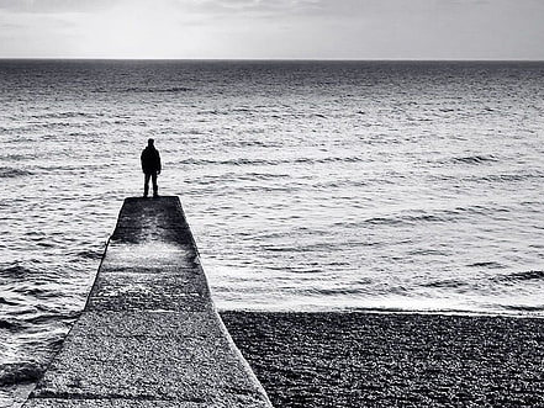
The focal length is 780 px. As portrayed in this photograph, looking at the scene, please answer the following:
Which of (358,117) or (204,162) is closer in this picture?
(204,162)

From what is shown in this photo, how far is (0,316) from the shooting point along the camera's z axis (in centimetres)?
1276

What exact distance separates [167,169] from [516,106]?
54893 mm

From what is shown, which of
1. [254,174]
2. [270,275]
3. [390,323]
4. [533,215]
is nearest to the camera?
[390,323]

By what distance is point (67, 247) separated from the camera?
18530mm

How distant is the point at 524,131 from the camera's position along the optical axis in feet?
179

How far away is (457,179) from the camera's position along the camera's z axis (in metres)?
32.3

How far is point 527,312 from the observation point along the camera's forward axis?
1446 cm

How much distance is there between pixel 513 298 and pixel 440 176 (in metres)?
17.8

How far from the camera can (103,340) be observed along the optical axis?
7.98 m

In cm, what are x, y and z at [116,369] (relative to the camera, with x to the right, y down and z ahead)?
(-145, 155, 711)

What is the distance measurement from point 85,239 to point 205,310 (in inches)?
427

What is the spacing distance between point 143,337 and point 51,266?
9.05 metres

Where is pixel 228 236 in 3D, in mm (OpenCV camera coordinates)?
(-1145, 838, 20367)

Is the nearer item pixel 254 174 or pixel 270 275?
pixel 270 275

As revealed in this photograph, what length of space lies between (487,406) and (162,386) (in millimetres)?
3566

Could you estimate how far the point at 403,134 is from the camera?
167 ft

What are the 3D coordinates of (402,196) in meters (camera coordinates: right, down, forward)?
(4.32, -0.22, 27.43)

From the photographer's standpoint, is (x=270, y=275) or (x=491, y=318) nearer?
(x=491, y=318)

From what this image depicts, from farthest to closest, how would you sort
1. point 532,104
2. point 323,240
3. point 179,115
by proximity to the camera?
1. point 532,104
2. point 179,115
3. point 323,240

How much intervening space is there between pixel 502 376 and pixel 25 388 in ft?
18.9

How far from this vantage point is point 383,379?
912 cm

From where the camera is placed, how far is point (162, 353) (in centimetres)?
771
